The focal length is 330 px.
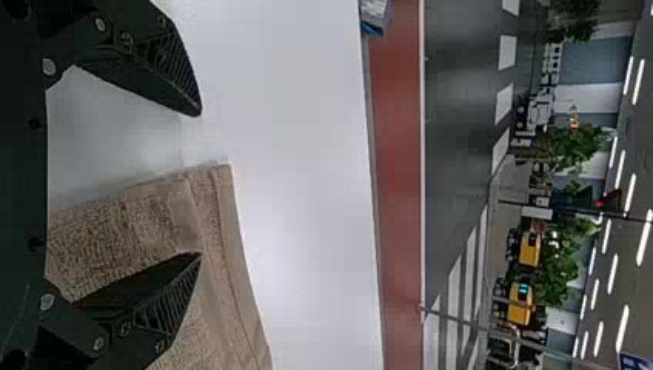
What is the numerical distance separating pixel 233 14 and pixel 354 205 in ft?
0.71

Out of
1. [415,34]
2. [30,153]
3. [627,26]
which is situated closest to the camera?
[30,153]

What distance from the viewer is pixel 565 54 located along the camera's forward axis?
33.321 feet

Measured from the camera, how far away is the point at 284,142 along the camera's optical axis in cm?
25.6

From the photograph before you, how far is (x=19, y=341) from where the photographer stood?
0.10 metres

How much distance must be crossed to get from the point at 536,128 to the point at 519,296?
4058mm

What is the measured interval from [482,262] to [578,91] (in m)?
7.69

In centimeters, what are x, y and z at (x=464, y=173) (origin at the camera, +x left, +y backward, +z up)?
(-174.6, -422.0, 12.9)

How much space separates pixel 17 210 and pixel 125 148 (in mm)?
77

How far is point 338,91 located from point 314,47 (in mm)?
47

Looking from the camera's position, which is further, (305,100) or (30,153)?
(305,100)

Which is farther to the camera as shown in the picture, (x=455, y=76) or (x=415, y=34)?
(x=455, y=76)

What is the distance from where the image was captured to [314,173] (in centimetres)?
29.3

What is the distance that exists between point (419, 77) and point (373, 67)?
0.81 meters

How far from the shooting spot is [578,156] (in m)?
7.34

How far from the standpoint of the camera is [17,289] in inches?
3.67

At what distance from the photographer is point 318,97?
0.28 m

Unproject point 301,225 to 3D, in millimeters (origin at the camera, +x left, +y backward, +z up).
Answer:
(22, -286, -36)

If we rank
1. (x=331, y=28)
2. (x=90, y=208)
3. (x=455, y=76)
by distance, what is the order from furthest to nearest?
1. (x=455, y=76)
2. (x=331, y=28)
3. (x=90, y=208)

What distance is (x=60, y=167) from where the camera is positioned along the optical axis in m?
0.14

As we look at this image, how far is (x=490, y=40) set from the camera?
4.61 meters

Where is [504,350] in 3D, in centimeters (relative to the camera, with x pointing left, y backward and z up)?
(-390.6, -726.1, -367.3)

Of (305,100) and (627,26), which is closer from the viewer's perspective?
(305,100)
